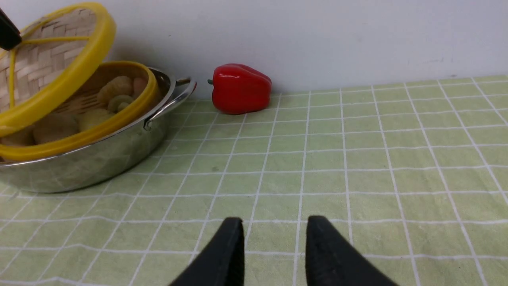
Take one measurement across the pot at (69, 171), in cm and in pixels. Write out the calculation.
Physical size ≈ 23.8 cm
Edge pixels: (25, 190), (195, 82)
Apparent size = √((195 − 25)² + (190 − 82)²) = 201 px
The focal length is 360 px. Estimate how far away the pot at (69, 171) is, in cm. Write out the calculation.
Distance from the camera = focal length × physical size / apparent size = 360 × 23.8 / 201 = 42.6 cm
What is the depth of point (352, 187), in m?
0.366
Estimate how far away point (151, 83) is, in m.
0.472
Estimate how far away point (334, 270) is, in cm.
8.2
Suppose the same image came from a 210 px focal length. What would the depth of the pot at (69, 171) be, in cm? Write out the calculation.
Distance from the camera = focal length × physical size / apparent size = 210 × 23.8 / 201 = 24.9 cm
